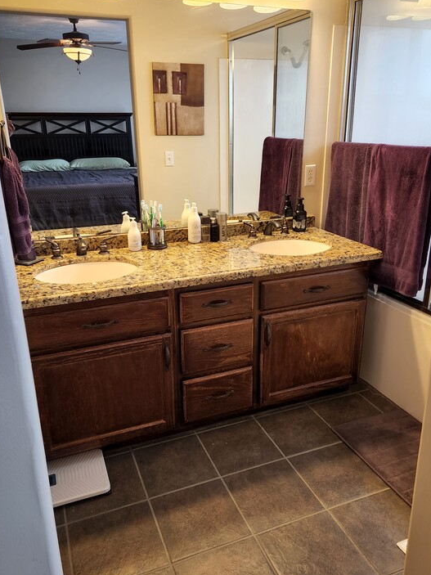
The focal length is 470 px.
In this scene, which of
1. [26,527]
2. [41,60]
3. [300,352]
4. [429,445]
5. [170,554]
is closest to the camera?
[26,527]

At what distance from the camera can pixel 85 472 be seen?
2.06m

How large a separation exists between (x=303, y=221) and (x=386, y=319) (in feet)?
2.34

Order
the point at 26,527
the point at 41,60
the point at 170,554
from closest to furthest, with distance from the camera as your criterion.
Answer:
the point at 26,527
the point at 170,554
the point at 41,60

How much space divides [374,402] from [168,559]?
1408mm

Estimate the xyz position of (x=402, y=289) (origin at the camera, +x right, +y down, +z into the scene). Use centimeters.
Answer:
(93, 1, 232)

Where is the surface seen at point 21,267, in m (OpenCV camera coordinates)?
(-0.86, -0.09, 2.09)

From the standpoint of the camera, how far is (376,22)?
8.00 feet

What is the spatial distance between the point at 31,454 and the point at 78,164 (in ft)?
5.89

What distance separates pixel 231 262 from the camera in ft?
7.10

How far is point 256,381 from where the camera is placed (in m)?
2.35

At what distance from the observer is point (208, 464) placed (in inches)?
83.6

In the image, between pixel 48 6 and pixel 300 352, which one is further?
pixel 300 352

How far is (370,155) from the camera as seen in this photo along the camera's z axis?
2391mm

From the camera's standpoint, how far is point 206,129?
239 centimetres

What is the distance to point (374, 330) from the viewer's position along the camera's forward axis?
103 inches

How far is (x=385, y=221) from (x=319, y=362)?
2.63 ft

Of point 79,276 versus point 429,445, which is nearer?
point 429,445

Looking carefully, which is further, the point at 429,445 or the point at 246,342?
the point at 246,342

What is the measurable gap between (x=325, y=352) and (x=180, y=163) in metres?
1.24

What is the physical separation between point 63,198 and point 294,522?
1743 millimetres

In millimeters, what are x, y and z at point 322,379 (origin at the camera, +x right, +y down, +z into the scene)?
(575, 495, 2511)

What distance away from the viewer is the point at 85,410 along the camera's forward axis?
2.02 m
